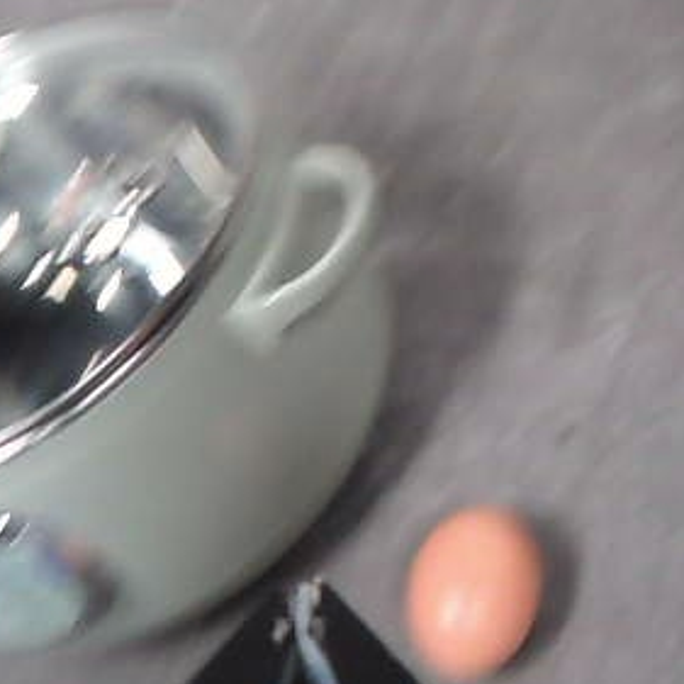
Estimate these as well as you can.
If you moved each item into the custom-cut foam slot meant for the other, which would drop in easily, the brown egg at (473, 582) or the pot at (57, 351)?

The brown egg.

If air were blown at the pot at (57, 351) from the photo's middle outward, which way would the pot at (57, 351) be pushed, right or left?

Left.

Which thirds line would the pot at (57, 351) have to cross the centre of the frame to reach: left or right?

Right.

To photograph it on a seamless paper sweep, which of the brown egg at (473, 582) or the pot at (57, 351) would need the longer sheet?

The pot.

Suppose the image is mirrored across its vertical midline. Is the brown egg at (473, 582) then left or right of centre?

Left.

